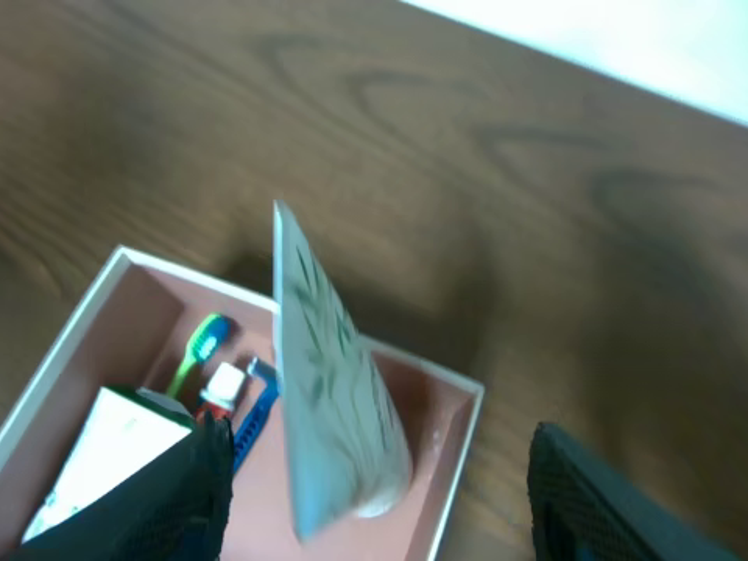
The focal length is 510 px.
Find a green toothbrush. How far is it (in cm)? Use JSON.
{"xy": [212, 334], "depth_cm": 30.5}
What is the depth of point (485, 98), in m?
0.397
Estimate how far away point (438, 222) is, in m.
0.357
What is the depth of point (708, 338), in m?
0.324
